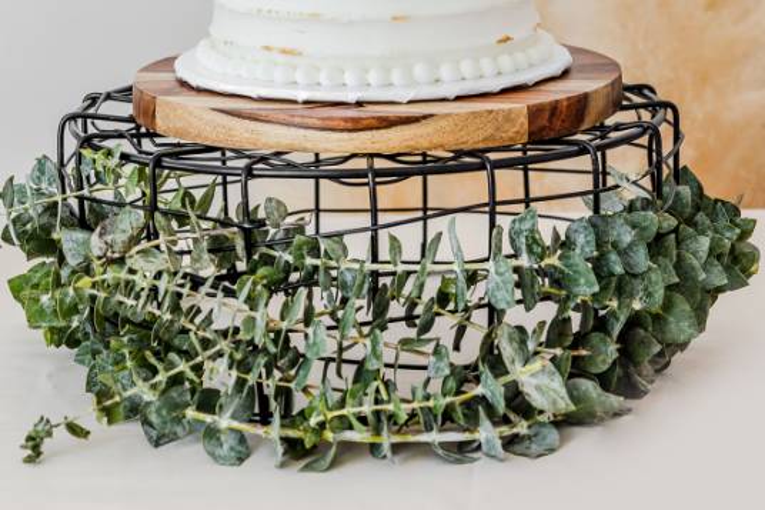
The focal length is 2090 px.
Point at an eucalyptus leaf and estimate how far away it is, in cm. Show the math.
Position in the image: (500, 276)
Edges: (497, 227), (503, 309)
Size in the image = √((503 - 497)² + (309 - 227)²) = 82 px
Real size ≈ 4.7 cm
Distance = focal length · real size / size in the image = 2090 · 4.7 / 82 = 119.8 cm
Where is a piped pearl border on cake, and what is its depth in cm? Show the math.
Position in the image: (373, 77)
Edges: (181, 77), (570, 63)
Size in the image = √((570 - 181)² + (77 - 63)²) = 389 px
Real size ≈ 24.3 cm
Distance = focal length · real size / size in the image = 2090 · 24.3 / 389 = 130.6 cm
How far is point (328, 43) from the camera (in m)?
1.301
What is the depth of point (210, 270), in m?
1.230
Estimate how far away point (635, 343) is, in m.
1.283
